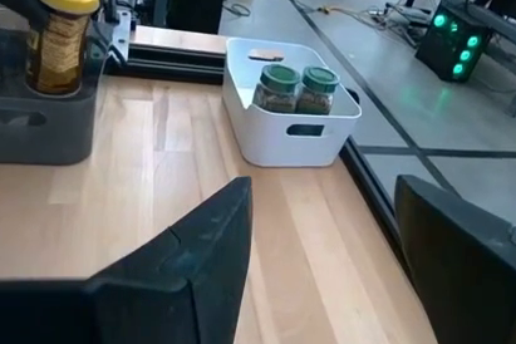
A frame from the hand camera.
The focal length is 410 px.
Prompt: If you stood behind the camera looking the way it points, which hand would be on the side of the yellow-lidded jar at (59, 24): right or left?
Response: left

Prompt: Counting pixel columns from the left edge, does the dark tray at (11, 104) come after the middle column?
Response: no

